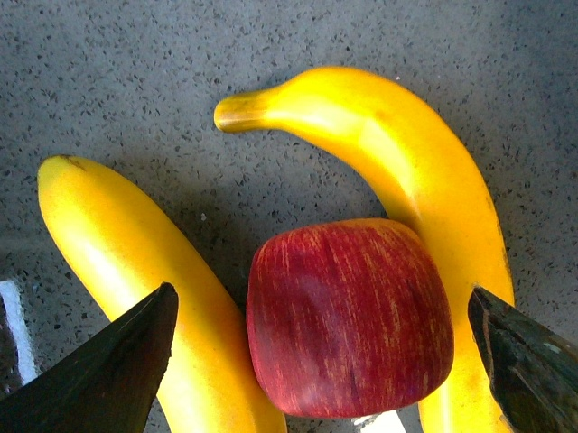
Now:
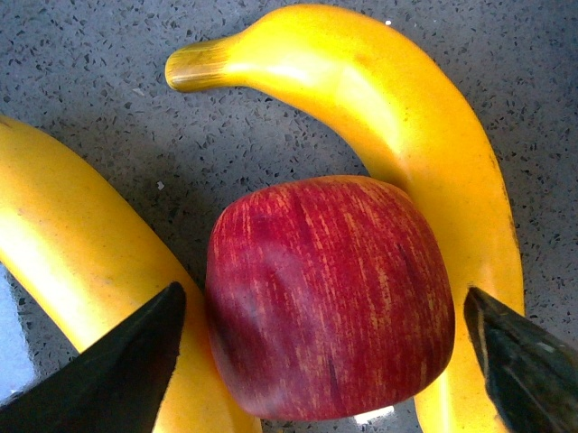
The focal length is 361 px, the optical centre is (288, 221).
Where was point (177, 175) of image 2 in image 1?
[218, 208]
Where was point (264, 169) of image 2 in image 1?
[292, 203]
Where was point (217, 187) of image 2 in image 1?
[251, 218]
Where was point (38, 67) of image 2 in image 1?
[104, 117]
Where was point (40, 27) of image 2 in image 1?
[107, 84]
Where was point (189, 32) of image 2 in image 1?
[229, 87]
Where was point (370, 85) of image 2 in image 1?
[385, 137]
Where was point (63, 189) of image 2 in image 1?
[131, 222]
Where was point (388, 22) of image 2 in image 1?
[398, 77]
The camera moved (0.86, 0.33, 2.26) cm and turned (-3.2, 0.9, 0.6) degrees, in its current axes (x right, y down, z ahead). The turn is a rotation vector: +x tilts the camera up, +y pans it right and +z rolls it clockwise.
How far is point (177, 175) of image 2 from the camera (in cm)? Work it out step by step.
Match in image 1: (218, 208)
Lens distortion: small
Corrected for the turn = (218, 208) rotated by (3.2, -0.9, -0.6) degrees = (212, 188)
Parallax in x = 212 − 177 = 35 px
Pixels from centre = 212 − 288 = -76 px
Depth = (focal length × move right − pixels from centre × move ahead) / parallax = (361 × 0.86 − (-76) × 2.26) / 35 = (310.46 − (-171.76)) / 35 = 482.22 / 35 = 13.8 cm
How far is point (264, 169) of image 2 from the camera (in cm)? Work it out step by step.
Match in image 1: (292, 203)
Lens distortion: small
Corrected for the turn = (292, 203) rotated by (3.2, -0.9, -0.6) degrees = (286, 183)
Parallax in x = 286 − 264 = 22 px
Pixels from centre = 286 − 288 = -2 px
Depth = (focal length × move right − pixels from centre × move ahead) / parallax = (361 × 0.86 − (-2) × 2.26) / 22 = (310.46 − (-4.52)) / 22 = 314.98 / 22 = 14.3 cm
